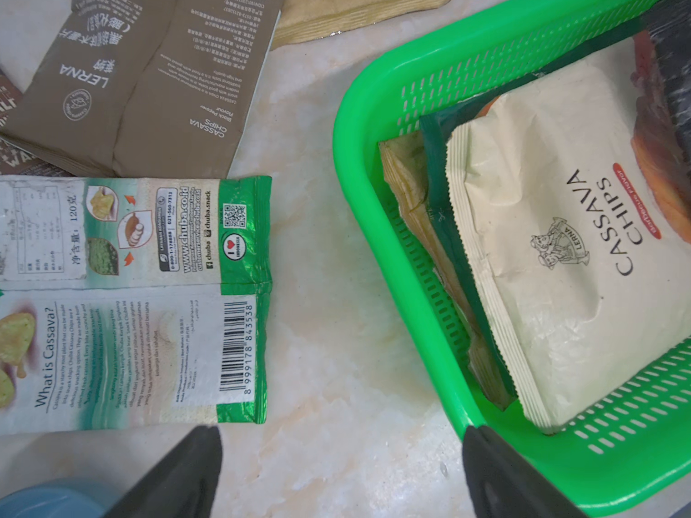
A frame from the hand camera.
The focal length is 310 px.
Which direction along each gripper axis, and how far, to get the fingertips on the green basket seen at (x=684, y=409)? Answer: right 19.7 cm / down 5.8 cm / forward 5.3 cm
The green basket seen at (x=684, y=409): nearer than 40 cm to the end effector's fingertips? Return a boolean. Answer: true
